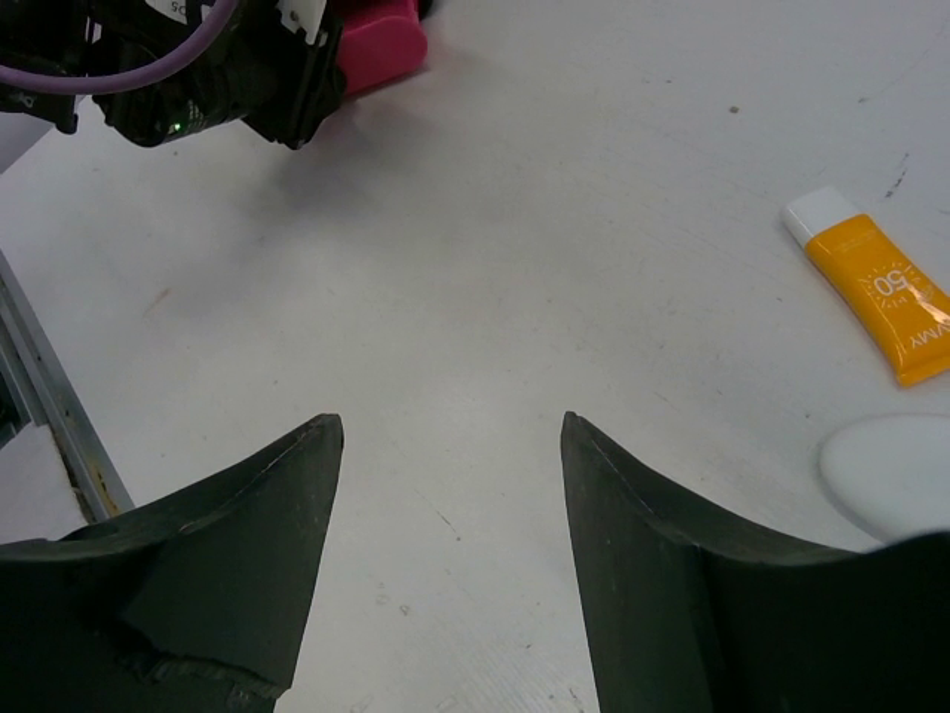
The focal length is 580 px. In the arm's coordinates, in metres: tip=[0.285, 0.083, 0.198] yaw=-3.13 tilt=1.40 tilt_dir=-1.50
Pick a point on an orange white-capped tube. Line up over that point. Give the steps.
Orange white-capped tube: at (901, 308)
Where the gripper would land: (571, 557)
Gap right in the image ≈ 0.175 m
Gap up in the image ≈ 0.105 m
Image right, in the arm's axes = (cos(yaw), sin(yaw)) = (cos(-3.13), sin(-3.13)) = (-1.000, -0.012)
Image up, in the arm's axes = (-sin(yaw), cos(yaw)) = (0.012, -1.000)
Move = gap right × image right + gap up × image up = 0.175 × (-1.000, -0.012) + 0.105 × (0.012, -1.000) = (-0.174, -0.107) m
New position = tip + move = (0.285, 0.083) + (-0.174, -0.107) = (0.111, -0.024) m
Distance to move = √((-0.174)² + (-0.107)²) = 0.204 m
Lined up to begin with (within 0.02 m)? 0.204 ≥ 0.02, so no
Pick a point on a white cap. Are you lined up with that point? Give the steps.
White cap: at (823, 208)
Where the gripper would land: (571, 557)
Gap right in the image ≈ 0.156 m
Gap up in the image ≈ 0.171 m
Image right, in the arm's axes = (cos(yaw), sin(yaw)) = (cos(-3.13), sin(-3.13)) = (-1.000, -0.012)
Image up, in the arm's axes = (-sin(yaw), cos(yaw)) = (0.012, -1.000)
Move = gap right × image right + gap up × image up = 0.156 × (-1.000, -0.012) + 0.171 × (0.012, -1.000) = (-0.154, -0.173) m
New position = tip + move = (0.285, 0.083) + (-0.154, -0.173) = (0.131, -0.090) m
Distance to move = √((-0.154)² + (-0.173)²) = 0.232 m
Lined up (within 0.02 m)? 0.232 ≥ 0.02, so no
